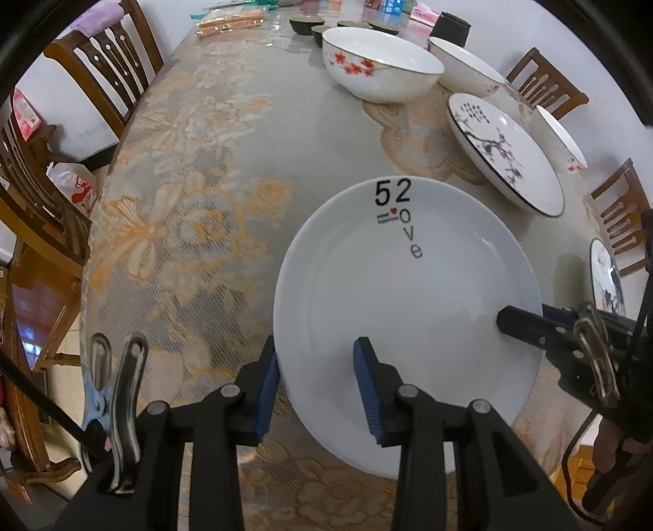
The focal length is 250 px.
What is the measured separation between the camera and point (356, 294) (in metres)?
0.133

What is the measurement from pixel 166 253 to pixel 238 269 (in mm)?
54

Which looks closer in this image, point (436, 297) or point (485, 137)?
point (436, 297)

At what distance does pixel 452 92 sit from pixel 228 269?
38.6 centimetres

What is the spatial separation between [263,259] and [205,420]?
0.103 meters

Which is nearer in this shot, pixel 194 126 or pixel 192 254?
pixel 192 254

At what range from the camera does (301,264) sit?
0.122 meters

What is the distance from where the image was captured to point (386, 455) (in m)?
0.102

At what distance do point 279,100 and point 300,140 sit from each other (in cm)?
6.8

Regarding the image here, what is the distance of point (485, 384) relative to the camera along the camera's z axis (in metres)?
0.120

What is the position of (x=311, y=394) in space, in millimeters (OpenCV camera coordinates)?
(-2, 53, 106)

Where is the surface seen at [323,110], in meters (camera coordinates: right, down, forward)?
(0.007, -0.159, 0.197)

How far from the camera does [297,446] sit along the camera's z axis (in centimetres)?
11.9

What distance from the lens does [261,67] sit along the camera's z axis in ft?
0.722

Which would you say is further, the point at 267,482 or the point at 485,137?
the point at 485,137

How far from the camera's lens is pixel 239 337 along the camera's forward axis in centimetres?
13.4

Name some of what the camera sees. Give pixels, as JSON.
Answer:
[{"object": "lace floral cloth", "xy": [196, 196]}]

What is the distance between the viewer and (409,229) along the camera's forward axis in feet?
0.479
